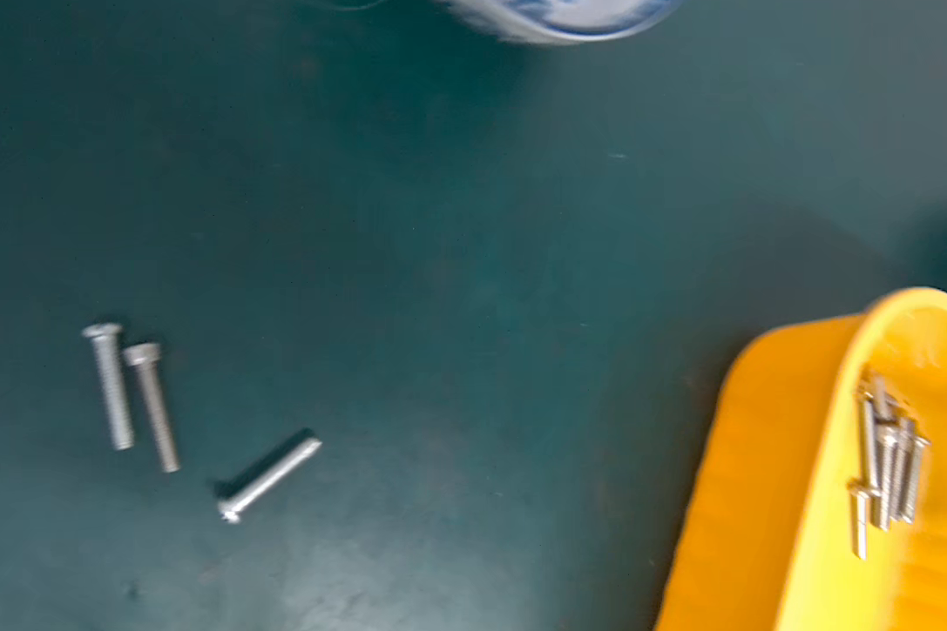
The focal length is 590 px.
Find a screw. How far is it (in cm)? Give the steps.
Location: (145, 354)
Edges: (140, 343), (159, 455)
Span in the image = sqrt((159 - 140)**2 + (455 - 343)**2) = 114 px
True span ~ 3.0 cm
Depth = focal length * true span / span in the image = 590 * 3.0 / 114 = 15.5 cm
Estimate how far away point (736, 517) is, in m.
0.209
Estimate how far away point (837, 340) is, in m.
0.195
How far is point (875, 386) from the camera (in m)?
0.274
